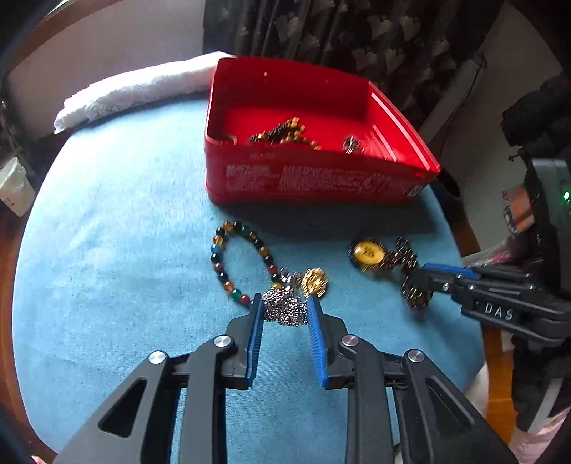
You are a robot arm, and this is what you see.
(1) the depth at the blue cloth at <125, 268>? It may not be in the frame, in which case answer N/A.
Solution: Around 144 millimetres.
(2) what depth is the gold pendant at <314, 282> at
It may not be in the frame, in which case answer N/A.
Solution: 174 millimetres or so.
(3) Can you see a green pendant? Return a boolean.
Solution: False
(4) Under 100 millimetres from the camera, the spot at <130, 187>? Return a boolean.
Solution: False
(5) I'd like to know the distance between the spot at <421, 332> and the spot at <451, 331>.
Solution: About 56 millimetres apart.
